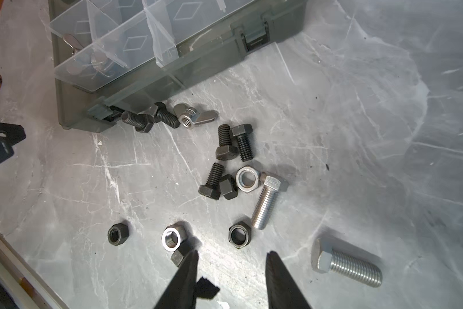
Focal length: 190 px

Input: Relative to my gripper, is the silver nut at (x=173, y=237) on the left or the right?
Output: left
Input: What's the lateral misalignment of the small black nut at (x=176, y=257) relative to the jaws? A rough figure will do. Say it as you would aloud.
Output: two inches left
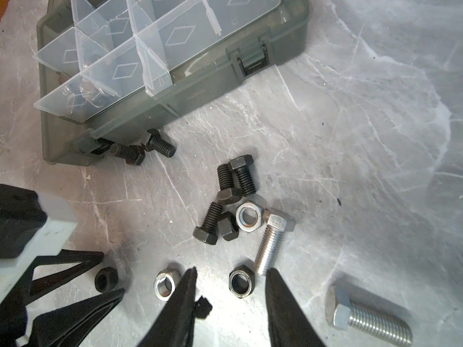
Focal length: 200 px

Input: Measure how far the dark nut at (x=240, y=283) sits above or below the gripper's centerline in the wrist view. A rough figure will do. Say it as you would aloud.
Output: three inches down
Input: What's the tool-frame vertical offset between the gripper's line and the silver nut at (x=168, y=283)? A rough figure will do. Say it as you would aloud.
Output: four inches down
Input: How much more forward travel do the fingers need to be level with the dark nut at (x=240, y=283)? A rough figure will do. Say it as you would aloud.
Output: two inches
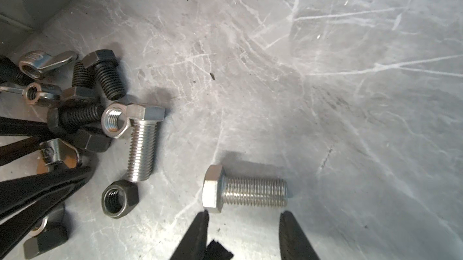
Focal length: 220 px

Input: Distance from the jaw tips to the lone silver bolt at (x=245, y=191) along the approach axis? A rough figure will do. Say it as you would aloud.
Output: one inch
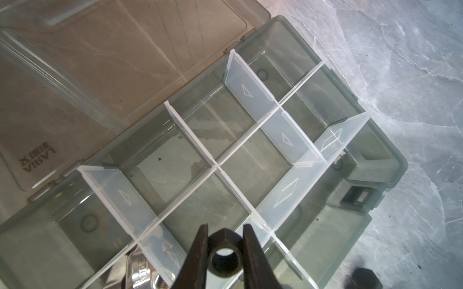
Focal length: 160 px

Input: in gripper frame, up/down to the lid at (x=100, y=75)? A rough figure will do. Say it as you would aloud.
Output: three inches up
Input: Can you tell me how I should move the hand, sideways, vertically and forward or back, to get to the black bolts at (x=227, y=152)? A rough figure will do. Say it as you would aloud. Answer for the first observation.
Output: zero inches left; zero inches up; four inches forward
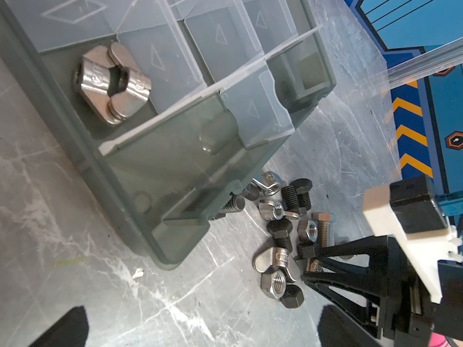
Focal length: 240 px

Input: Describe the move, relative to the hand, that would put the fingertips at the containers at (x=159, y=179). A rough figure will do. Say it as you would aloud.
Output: one inch left; zero inches up; four inches forward
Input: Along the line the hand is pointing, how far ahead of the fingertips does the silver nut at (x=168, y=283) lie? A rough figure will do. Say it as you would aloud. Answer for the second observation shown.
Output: three inches
